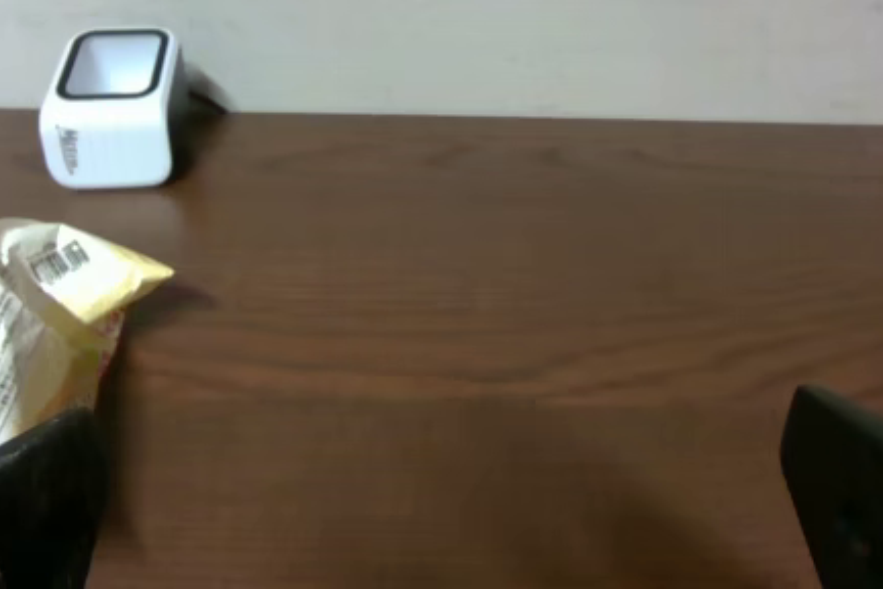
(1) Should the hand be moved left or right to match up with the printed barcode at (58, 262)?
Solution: The printed barcode at (58, 262)? left.
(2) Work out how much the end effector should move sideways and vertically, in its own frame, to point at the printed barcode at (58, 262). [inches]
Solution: It's 7.1 inches to the left and 3.1 inches down.
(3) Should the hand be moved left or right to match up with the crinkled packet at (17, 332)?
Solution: The crinkled packet at (17, 332)? left.
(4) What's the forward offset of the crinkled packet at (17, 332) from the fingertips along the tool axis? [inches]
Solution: Still 5.4 inches.
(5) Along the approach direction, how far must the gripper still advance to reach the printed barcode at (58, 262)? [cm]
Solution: It's 20.6 centimeters.
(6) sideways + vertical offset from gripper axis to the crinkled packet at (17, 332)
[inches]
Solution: The alignment correction needed for the crinkled packet at (17, 332) in the gripper frame is 6.3 inches to the left and 2.9 inches down.
